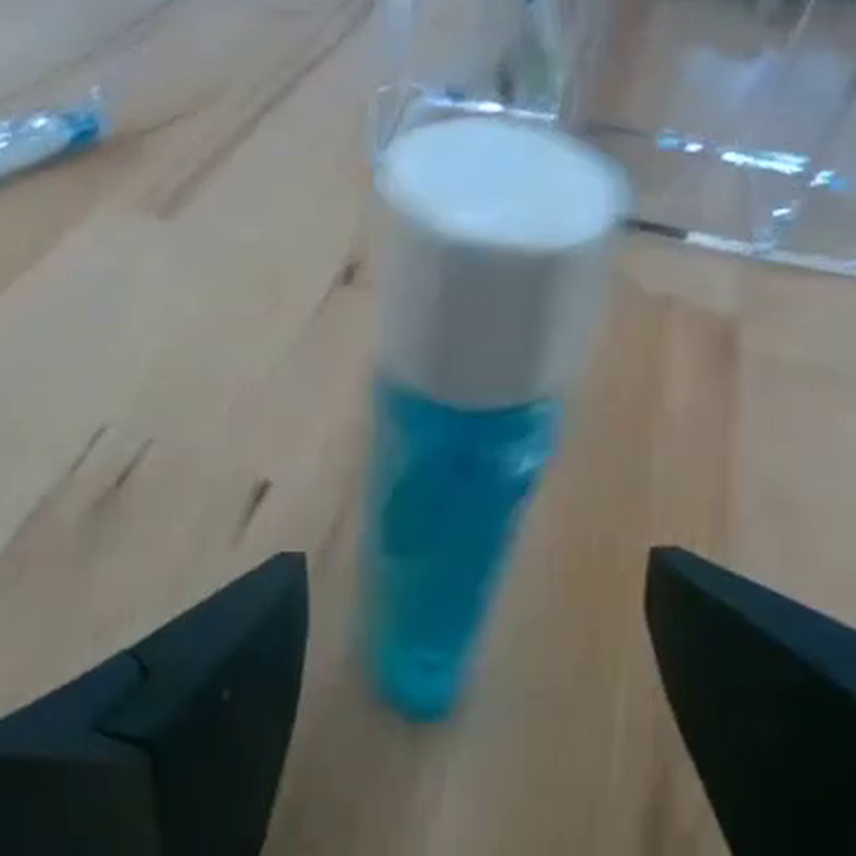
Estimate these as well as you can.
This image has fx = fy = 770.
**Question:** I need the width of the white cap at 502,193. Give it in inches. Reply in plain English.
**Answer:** From the image, the width of the white cap at 502,193 is estimated at 0.8 in.

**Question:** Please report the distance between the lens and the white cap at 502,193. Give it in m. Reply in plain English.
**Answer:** Measured from the camera, the white cap at 502,193 is 0.071 m away.

